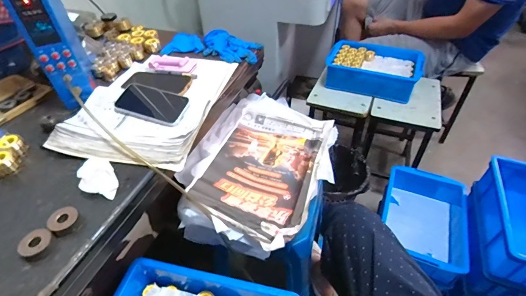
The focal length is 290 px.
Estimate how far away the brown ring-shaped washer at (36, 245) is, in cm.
40.7
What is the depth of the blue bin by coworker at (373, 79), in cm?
122.0
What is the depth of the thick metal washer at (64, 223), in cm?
42.9
